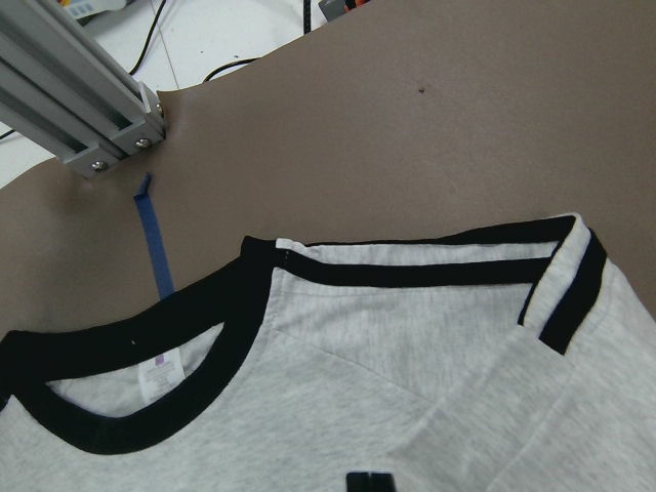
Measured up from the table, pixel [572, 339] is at 2.1 centimetres.
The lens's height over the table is 24.5 centimetres.
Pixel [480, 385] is 2.0 centimetres above the table.
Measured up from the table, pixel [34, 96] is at 7.7 centimetres.
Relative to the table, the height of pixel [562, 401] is 1.9 centimetres.
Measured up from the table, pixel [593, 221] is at 0.0 centimetres.
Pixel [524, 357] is 2.2 centimetres above the table.
